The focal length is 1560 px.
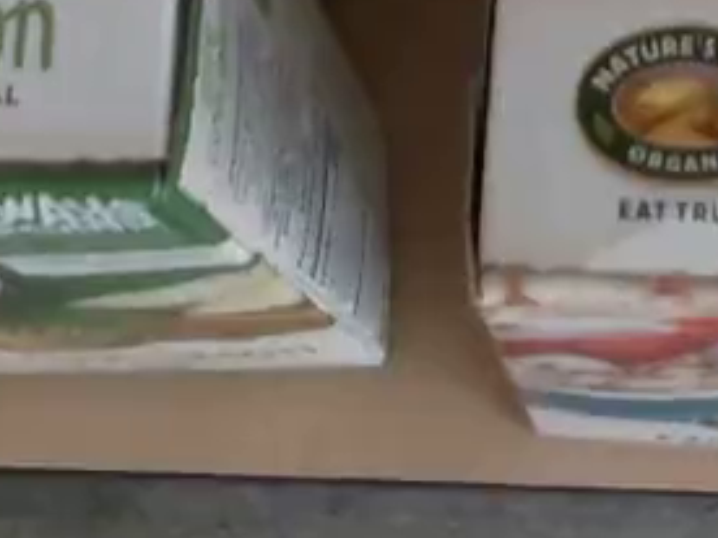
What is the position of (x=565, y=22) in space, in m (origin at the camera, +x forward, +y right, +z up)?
(0.207, 0.027, 0.033)

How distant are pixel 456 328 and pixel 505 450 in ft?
0.112

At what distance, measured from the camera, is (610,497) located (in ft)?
1.545

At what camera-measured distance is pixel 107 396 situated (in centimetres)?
42.1

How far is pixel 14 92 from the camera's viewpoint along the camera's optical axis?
0.718 ft

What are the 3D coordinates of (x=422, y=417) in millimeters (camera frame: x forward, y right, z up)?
(407, 16, -38)

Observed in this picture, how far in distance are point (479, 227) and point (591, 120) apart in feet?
0.066

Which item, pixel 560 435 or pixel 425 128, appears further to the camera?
pixel 425 128

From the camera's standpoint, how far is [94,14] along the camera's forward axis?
219mm

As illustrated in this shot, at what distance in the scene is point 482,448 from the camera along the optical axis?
40.4 centimetres

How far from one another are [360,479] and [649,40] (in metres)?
0.226

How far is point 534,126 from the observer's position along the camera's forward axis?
0.672ft

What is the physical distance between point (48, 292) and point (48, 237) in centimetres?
4.7

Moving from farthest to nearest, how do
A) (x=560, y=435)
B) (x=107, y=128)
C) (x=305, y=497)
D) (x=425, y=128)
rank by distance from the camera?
1. (x=305, y=497)
2. (x=425, y=128)
3. (x=560, y=435)
4. (x=107, y=128)

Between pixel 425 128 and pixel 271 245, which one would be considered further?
pixel 425 128

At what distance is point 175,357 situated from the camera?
1.207 feet

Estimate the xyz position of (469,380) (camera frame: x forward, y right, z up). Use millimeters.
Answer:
(405, 28, -29)

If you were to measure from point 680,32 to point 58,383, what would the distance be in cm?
25.7

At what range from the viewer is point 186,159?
0.217 m

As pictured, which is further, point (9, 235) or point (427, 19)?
point (427, 19)

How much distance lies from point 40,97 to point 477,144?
0.058 meters

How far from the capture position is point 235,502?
0.492 meters

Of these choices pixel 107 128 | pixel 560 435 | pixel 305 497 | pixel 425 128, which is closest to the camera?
pixel 107 128
